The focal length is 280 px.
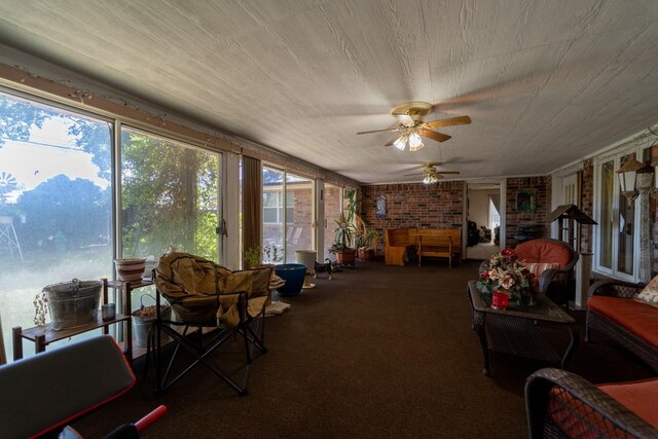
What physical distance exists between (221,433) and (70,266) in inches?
67.6

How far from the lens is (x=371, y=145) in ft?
13.2

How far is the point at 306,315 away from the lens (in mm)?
3336

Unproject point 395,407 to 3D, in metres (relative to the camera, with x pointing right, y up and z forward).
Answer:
(0.41, -1.17, 1.74)

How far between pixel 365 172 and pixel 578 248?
13.0 feet

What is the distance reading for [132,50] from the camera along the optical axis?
1765 millimetres

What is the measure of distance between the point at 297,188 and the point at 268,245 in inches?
69.8

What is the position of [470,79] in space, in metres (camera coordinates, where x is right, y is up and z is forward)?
(1.07, 1.06, 2.11)

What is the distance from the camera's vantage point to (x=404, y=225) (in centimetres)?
805

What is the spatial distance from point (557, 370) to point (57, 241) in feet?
10.0

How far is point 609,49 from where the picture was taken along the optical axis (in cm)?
173

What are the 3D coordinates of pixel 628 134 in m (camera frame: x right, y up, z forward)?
(3.75, 1.07, 3.48)

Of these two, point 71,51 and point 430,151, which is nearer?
point 71,51

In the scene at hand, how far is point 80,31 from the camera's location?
1585mm

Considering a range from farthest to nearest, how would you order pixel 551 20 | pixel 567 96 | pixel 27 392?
pixel 567 96 > pixel 551 20 > pixel 27 392

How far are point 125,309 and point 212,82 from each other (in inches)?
73.3

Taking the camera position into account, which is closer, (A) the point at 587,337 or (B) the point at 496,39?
(B) the point at 496,39

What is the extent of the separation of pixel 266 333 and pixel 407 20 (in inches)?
110

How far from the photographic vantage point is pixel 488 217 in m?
11.8

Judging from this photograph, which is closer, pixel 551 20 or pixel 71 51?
pixel 551 20

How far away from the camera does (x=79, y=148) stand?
7.16 ft

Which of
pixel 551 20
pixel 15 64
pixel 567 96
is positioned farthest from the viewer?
pixel 567 96

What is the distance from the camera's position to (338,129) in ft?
10.8
